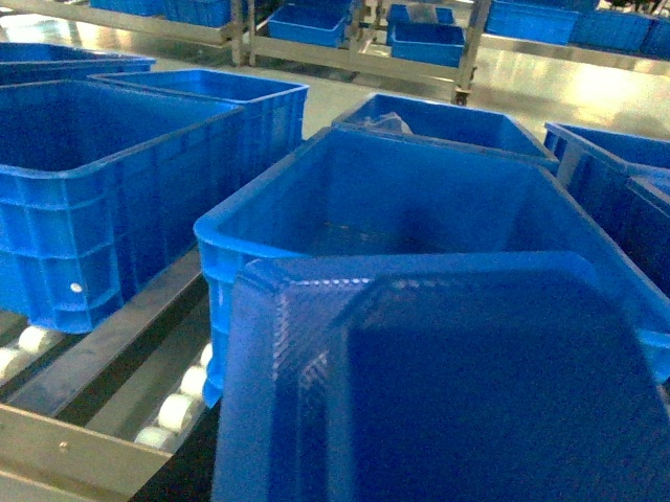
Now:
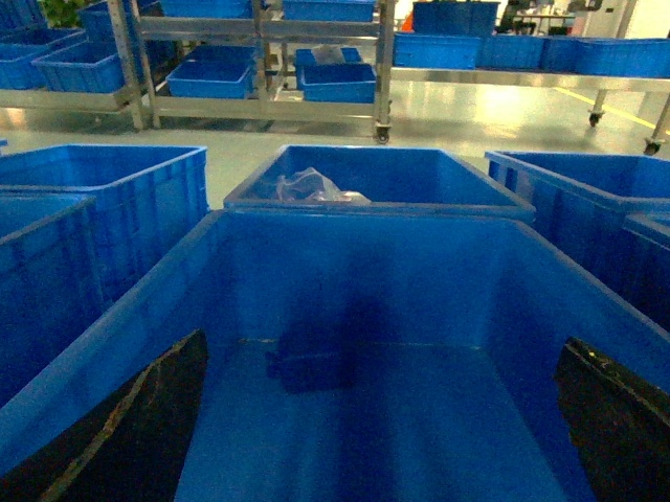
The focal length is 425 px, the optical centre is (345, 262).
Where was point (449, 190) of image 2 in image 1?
[504, 149]
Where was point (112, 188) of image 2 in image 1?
[250, 104]
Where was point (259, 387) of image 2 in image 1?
[336, 250]
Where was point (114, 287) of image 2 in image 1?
[240, 175]
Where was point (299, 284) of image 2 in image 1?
[373, 190]
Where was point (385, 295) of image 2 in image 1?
[434, 208]
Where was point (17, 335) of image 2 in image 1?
[197, 184]
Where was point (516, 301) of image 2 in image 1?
[525, 220]
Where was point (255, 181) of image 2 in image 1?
[351, 114]
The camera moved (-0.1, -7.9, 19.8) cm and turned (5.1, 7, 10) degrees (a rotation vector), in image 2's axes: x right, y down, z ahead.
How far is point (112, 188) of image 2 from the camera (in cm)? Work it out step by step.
Same point in image 1: (250, 104)
Lens distortion: small
Corrected for the turn = (250, 104) rotated by (-5.1, -7, -10) degrees = (174, 164)
Disparity in x = 174 − 112 = 62 px
Pixels from centre = 174 − 345 = -171 px
Depth = (focal length × move right − pixels from centre × move ahead) ÷ disparity = (425 × (-0.1) − (-171) × 19.8) ÷ 62 = (-42.5 − (-3385.8)) ÷ 62 = 3343.3 ÷ 62 = 53.9 cm
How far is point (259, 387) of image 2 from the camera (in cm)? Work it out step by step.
Same point in image 1: (336, 250)
Lens distortion: small
Corrected for the turn = (336, 250) rotated by (-5.1, -7, -10) degrees = (285, 294)
Disparity in y = 294 − 387 = -93 px
Pixels from centre = 294 − 262 = 32 px
Depth = (focal length × move down − pixels from centre × move ahead) ÷ disparity = (425 × (-7.9) − 32 × 19.8) ÷ (-93) = (-3357.5 − 633.6) ÷ (-93) = -3991.1 ÷ (-93) = 42.9 cm
